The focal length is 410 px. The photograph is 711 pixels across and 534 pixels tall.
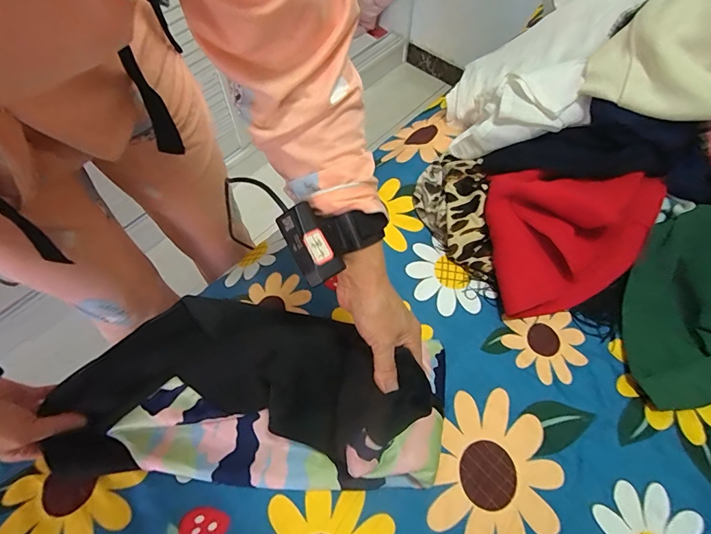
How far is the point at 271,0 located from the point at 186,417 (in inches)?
15.08

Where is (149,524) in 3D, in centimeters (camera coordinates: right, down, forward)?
(-20.6, 25.7, 40.8)

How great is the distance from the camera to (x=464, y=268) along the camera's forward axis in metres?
0.553

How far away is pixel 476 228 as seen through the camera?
55.4cm

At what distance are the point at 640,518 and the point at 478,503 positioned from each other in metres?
0.168

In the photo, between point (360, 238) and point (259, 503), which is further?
point (259, 503)

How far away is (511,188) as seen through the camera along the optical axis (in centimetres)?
56.1

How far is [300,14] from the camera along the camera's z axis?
0.279 meters

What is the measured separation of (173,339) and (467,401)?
366 mm

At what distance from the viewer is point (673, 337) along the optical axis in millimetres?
492

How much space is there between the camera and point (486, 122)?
0.611m

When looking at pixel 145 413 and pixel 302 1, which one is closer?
pixel 302 1

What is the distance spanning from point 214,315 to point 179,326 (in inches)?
2.37

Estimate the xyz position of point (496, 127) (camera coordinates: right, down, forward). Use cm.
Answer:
(21.0, -20.7, 60.1)

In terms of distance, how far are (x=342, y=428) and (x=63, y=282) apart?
39.5cm

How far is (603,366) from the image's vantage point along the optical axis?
48.8 centimetres

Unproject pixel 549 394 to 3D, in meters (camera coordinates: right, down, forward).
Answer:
(0.229, 0.150, 0.469)

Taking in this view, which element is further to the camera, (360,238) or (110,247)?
(110,247)

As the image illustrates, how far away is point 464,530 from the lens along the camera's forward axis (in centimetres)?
40.2

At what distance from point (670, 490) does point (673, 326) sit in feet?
0.633

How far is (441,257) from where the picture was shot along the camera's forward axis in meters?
0.567

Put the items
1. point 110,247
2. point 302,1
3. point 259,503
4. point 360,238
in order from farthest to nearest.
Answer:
1. point 110,247
2. point 259,503
3. point 360,238
4. point 302,1

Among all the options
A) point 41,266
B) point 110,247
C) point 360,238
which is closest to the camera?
point 360,238
